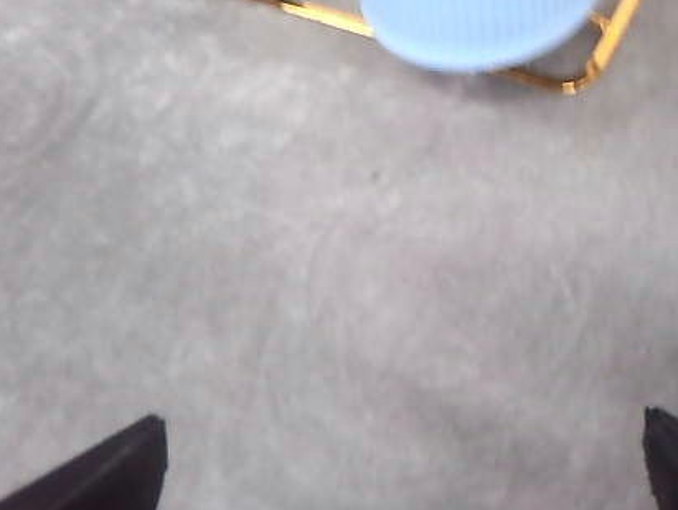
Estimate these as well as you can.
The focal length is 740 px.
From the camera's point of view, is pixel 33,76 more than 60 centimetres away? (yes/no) No.
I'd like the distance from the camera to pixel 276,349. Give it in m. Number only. 0.257
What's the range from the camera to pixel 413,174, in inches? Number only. 10.9
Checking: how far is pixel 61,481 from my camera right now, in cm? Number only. 10.3
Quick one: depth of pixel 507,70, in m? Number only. 0.285
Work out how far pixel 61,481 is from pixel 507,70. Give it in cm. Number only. 23.2
